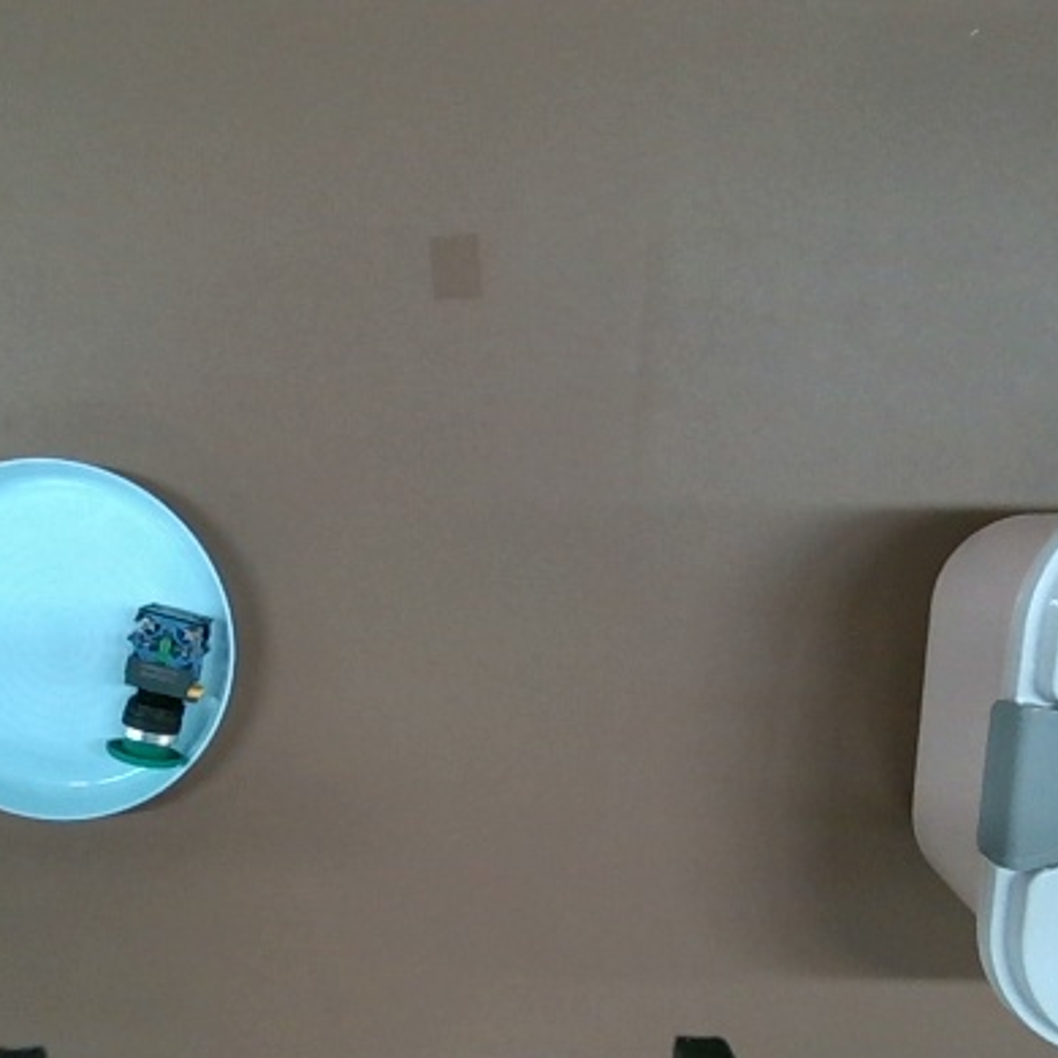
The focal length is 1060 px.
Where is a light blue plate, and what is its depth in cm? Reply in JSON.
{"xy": [12, 581], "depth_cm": 53.9}
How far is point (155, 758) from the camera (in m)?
0.526
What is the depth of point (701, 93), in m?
0.494
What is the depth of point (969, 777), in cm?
43.0
